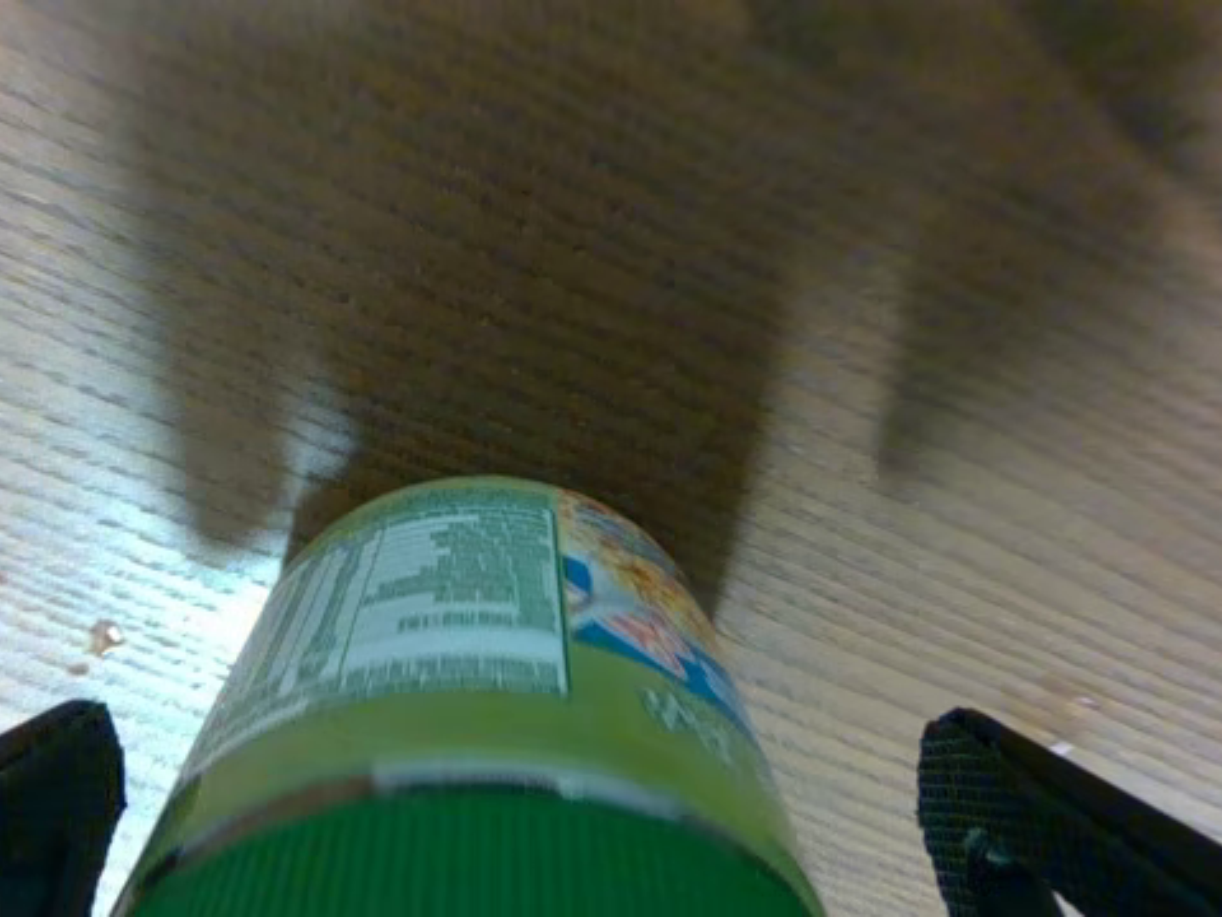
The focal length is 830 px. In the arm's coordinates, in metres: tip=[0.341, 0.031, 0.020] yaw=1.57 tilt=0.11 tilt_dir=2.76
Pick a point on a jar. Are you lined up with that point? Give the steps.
Jar: pixel (487, 689)
Where the gripper would land: (501, 604)
Offset right in the image: about -0.002 m
Offset up in the image: about 0.023 m (measured parallel to the ground, though from here the point appears below the landing spot)
Image right, in the arm's axes = (cos(yaw), sin(yaw)) = (cos(1.57), sin(1.57)) = (0.001, 1.000)
Image up, in the arm's axes = (-sin(yaw), cos(yaw)) = (-1.000, 0.001)
Move = offset right * image right + offset up * image up = -0.002 * (0.001, 1.000) + 0.023 * (-1.000, 0.001) = (-0.023, -0.002) m
New position = tip + move = (0.341, 0.031) + (-0.023, -0.002) = (0.318, 0.029) m
Length of the move = sqrt((-0.023)^2 + (-0.002)^2) = 0.023 m
Lined up (within 0.02 m)? 0.023 >= 0.02, so no
